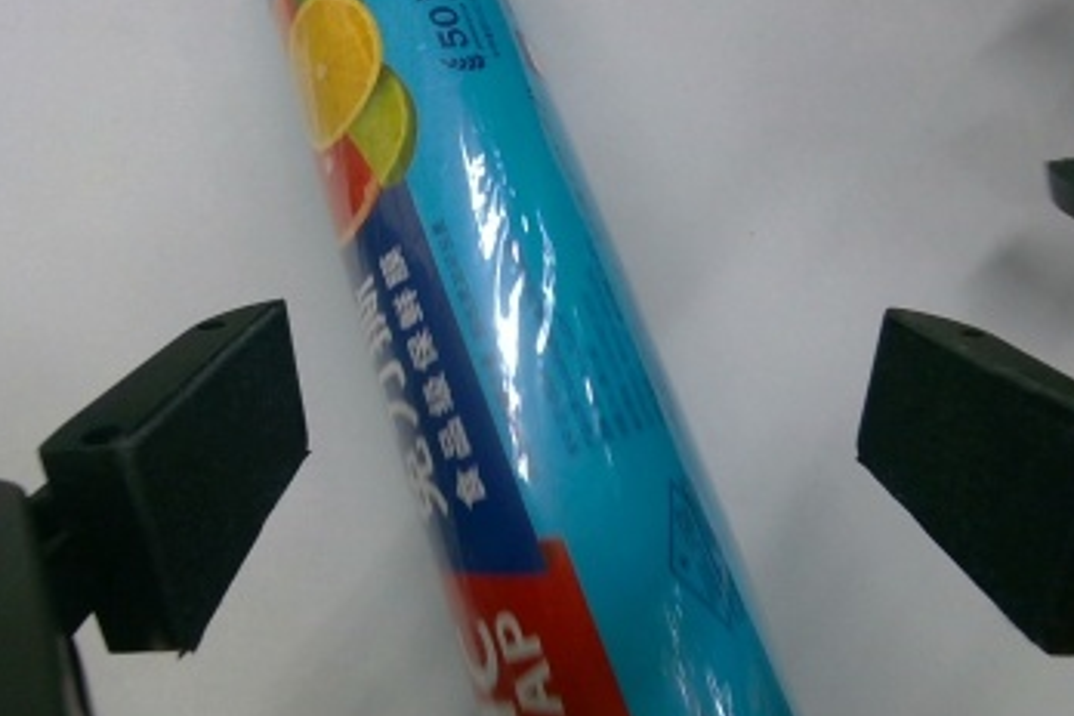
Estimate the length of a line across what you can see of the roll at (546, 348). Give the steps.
Physical size ≈ 4.9 cm
Edge pixels: (391, 403), (633, 319)
Size in the image = √((633 − 391)² + (403 − 319)²) = 256 px
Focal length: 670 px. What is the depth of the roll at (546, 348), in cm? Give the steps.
Depth = focal length × physical size / size in the image = 670 × 4.9 / 256 = 12.8 cm
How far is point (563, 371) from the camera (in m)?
0.118
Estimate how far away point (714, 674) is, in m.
0.108
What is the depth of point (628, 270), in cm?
18.3
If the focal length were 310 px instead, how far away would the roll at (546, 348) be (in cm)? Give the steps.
Depth = focal length × physical size / size in the image = 310 × 4.9 / 256 = 5.9 cm
